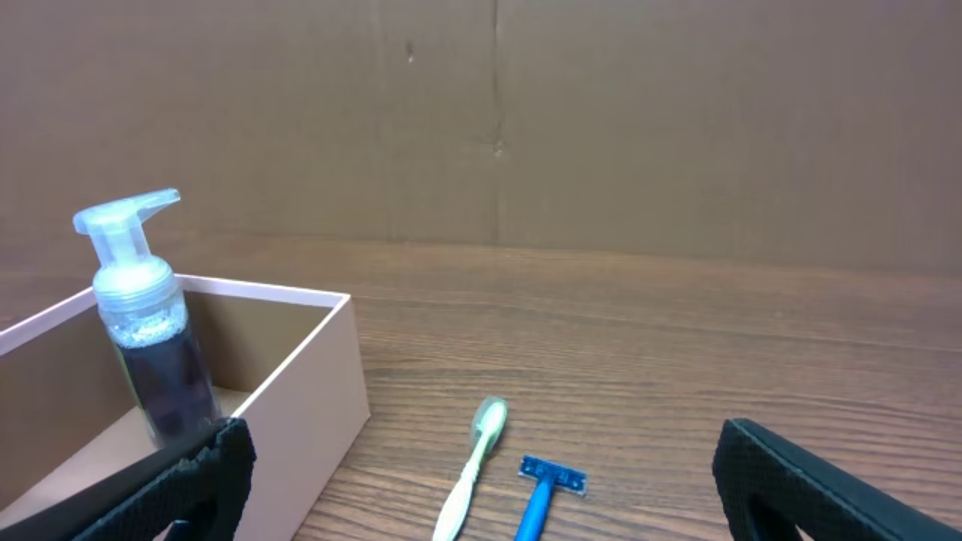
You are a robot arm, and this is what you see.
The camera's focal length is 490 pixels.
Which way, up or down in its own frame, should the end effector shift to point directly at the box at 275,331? down
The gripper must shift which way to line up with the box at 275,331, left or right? left
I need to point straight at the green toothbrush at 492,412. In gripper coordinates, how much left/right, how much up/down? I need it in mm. 9 mm to the right / 157 mm down
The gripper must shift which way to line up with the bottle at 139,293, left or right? left
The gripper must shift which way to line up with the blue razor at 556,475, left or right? right
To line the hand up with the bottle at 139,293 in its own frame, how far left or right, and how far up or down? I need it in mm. 207 mm to the left / 65 mm down
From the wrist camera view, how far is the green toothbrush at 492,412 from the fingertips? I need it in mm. about 248 mm
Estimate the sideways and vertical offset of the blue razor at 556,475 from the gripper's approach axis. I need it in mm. 48 mm to the right / 168 mm down
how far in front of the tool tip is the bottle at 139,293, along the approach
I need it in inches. about 7.4 in
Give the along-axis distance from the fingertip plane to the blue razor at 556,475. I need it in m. about 0.147 m
